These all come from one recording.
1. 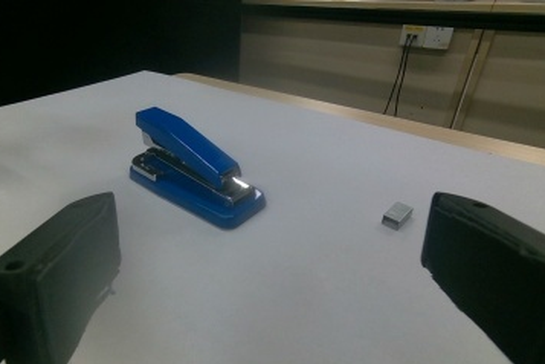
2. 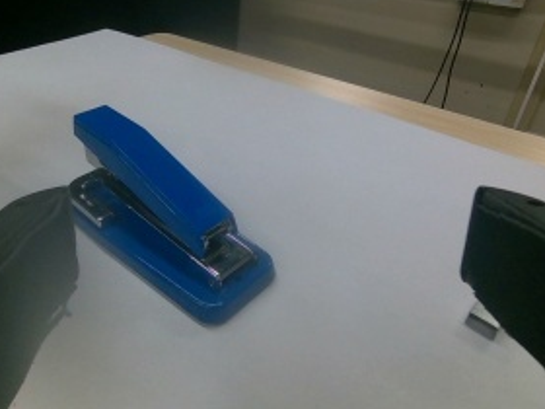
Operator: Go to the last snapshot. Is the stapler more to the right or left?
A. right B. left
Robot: B. left
